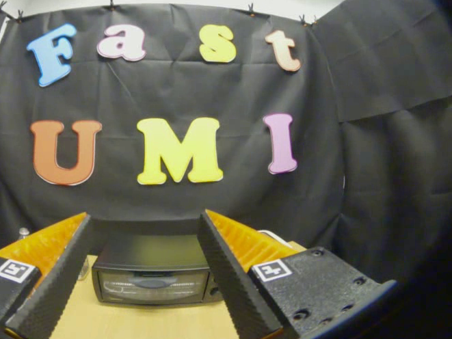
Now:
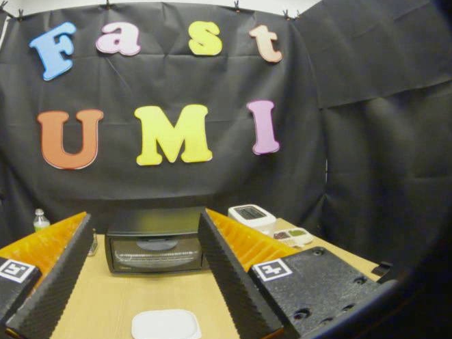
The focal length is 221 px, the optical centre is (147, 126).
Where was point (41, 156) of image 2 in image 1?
[33, 170]
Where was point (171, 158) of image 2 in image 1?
[177, 178]
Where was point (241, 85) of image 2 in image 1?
[256, 96]
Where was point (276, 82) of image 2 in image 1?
[294, 93]
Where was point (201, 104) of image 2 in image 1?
[212, 117]
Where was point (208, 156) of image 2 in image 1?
[219, 175]
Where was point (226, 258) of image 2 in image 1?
on the gripper
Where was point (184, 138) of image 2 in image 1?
[192, 155]
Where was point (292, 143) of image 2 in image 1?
[310, 161]
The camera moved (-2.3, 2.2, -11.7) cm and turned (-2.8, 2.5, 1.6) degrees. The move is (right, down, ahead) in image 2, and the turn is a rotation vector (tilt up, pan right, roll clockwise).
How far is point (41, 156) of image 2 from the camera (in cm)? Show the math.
Match in image 1: (33, 170)
Lens distortion: too large to triangulate
Depth ~ 95.7 cm
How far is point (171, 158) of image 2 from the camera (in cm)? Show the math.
Match in image 1: (177, 178)
Lens distortion: too large to triangulate
Depth ~ 99.5 cm
